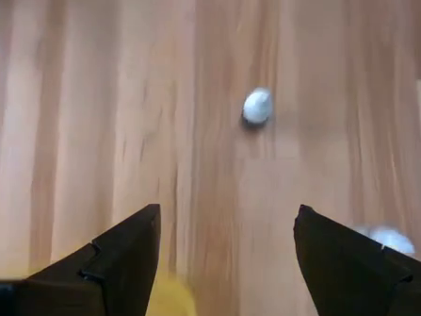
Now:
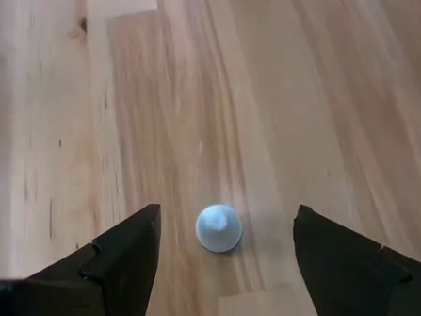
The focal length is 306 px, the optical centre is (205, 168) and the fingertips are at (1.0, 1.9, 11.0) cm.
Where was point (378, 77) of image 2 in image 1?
[387, 23]
